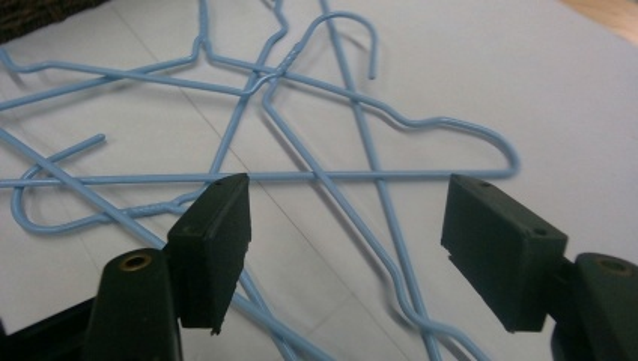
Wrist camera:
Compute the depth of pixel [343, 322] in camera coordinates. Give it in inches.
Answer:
Maybe 6.2 in.
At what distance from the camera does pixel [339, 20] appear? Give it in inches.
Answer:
10.1 in.
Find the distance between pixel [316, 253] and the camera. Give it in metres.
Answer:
Maybe 0.173 m.
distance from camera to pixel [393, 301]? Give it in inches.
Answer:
I'd say 6.5 in.
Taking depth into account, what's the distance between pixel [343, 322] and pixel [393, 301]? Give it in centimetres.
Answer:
Estimated: 2.7 cm.
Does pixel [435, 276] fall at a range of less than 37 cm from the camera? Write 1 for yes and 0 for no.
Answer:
1
